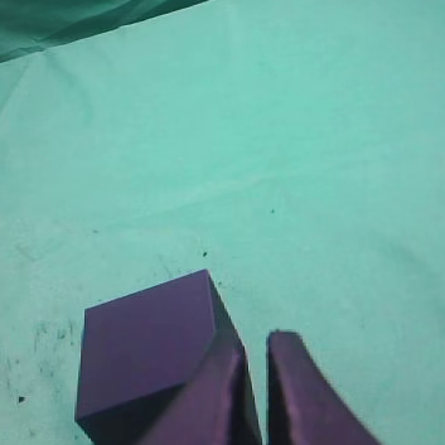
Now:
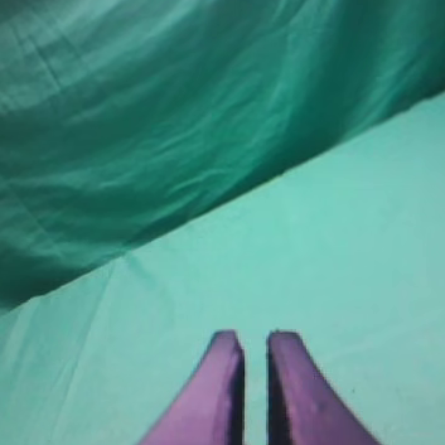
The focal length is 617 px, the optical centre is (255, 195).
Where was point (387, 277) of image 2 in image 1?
[325, 110]
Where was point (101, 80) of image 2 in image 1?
out of view
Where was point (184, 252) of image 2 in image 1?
[112, 57]
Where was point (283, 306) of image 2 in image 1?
[211, 125]
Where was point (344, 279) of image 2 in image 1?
[280, 106]
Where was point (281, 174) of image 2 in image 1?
out of view
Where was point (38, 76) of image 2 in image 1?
out of view
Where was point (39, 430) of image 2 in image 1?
out of view
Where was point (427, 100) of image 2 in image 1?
out of view
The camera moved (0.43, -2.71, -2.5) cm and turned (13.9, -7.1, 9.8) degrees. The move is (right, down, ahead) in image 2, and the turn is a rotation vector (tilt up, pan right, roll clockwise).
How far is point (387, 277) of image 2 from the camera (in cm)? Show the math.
In image 1: (325, 110)
Lens distortion: small
With the camera's turn undone = (325, 110) rotated by (-13.9, 7.1, -9.8) degrees = (400, 242)
Disparity in y = 242 - 277 = -35 px
Pixels from centre = 242 - 195 = 47 px
Depth = (focal length * move down - pixels from centre * move ahead) / disparity = (617 * (-2.71) - 47 * (-2.5)) / (-35) = (-1672.07 - (-117.5)) / (-35) = -1554.57 / (-35) = 44.4 cm
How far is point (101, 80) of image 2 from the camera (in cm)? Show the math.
In image 1: out of view, so can't triangulate
Depth: about 71.3 cm
